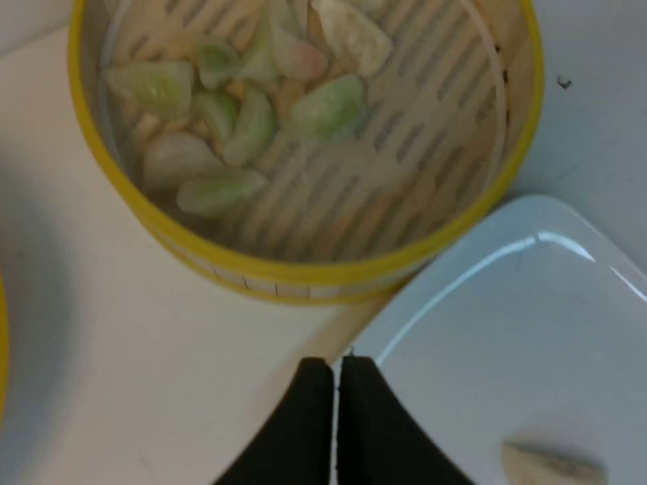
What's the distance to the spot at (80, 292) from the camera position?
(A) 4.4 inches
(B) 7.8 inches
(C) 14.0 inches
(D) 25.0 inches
C

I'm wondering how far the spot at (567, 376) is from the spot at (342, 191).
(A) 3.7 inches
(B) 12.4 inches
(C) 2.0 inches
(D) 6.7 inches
D

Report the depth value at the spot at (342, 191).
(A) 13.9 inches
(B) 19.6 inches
A

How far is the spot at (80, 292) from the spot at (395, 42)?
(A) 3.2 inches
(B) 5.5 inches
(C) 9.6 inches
C

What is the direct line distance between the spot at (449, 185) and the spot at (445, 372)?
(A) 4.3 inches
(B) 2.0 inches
A

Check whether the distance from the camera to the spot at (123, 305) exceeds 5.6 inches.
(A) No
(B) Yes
B

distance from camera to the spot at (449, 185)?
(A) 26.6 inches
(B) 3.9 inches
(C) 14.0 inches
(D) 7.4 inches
C

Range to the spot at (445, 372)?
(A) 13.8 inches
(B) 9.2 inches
A

